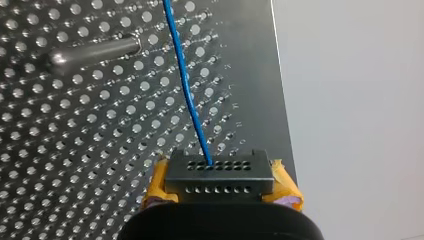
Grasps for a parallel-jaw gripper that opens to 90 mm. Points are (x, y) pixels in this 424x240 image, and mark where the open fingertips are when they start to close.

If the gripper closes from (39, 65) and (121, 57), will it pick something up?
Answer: Yes

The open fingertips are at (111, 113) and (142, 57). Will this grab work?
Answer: No

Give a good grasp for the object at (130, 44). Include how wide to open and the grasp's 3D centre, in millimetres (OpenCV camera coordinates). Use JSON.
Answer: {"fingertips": [[60, 88], [104, 27]], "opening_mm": 42, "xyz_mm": [-70, -37, 162]}

